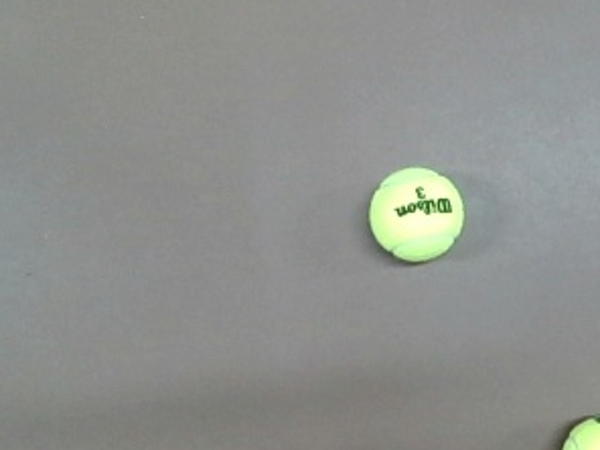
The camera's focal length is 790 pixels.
What distance separates the surface at <540, 132> from the camera? Tell me briefly.
Answer: 59.7 cm or so.
Report the depth value at the surface at <211, 246>. Tell me briefly.
Answer: Roughly 63.9 cm from the viewpoint.
What's the camera depth reading for the surface at <578, 151>? Tell me briefly.
Answer: Roughly 59.2 cm.
